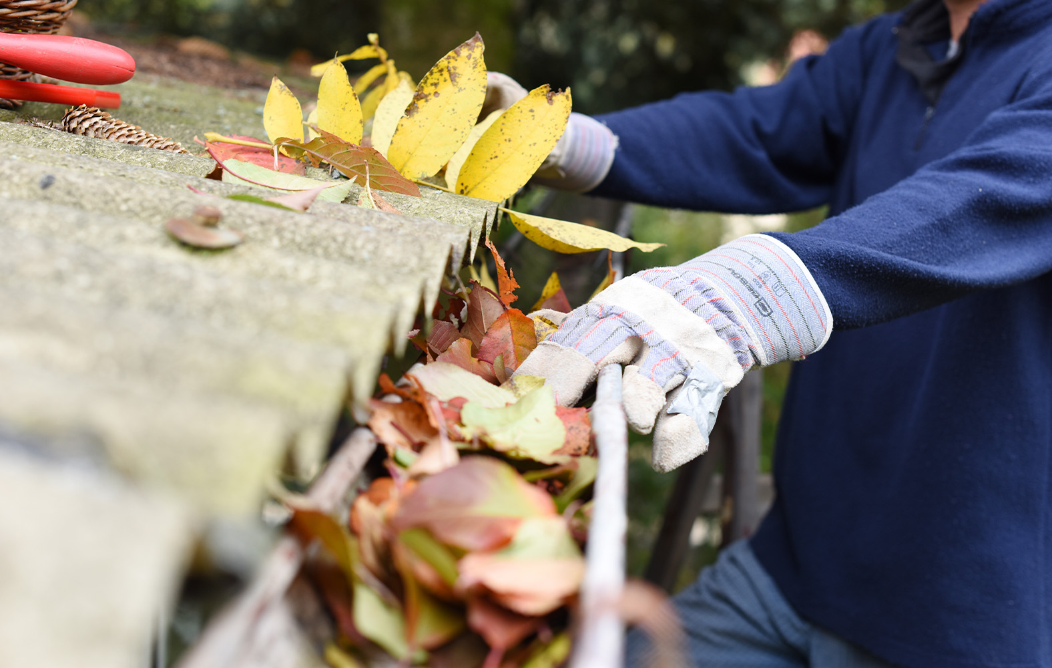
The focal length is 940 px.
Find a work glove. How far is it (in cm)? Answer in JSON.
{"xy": [686, 339], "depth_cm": 62.4}
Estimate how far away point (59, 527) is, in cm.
35.4
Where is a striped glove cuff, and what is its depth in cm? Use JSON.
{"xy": [767, 296], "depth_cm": 65.7}
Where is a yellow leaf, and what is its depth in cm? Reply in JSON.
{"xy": [573, 234], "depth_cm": 68.3}
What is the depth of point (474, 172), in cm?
72.6
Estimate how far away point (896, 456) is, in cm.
103.3
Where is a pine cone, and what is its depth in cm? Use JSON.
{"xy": [113, 129], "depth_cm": 72.1}
